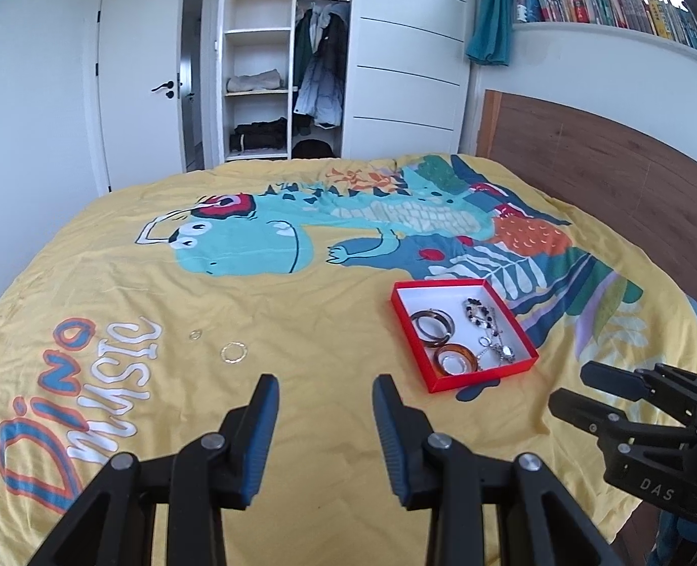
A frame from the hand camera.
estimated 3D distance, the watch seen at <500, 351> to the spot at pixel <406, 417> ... 45.3 cm.
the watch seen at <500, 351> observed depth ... 47.1 cm.
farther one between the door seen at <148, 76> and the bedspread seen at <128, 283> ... The door.
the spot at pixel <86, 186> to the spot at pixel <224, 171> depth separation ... 51.4 cm.
